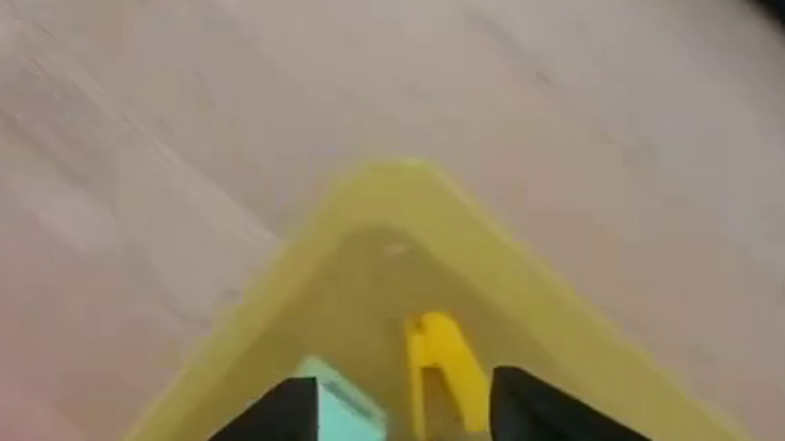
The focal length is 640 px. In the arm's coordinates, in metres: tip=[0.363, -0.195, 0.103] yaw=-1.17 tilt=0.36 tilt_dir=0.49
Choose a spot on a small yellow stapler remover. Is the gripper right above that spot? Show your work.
Small yellow stapler remover: at (443, 364)
Going straight down, the gripper lands at: (386, 343)
Error right in the image ≈ 0.018 m
Error up in the image ≈ -0.006 m
Image right, in the arm's axes = (cos(yaw), sin(yaw)) = (cos(-1.17), sin(-1.17)) = (0.390, -0.921)
Image up, in the arm's axes = (-sin(yaw), cos(yaw)) = (0.921, 0.390)
Move = error right × image right + error up × image up = 0.018 × (0.390, -0.921) + (-0.006) × (0.921, 0.390) = (0.001, -0.019) m
Goal = tip + move = (0.363, -0.195) + (0.001, -0.019) = (0.364, -0.214) m
Distance to move = √(0.001² + (-0.019)²) = 0.019 m
Lined up (within 0.02 m)? 0.019 < 0.02, so yes
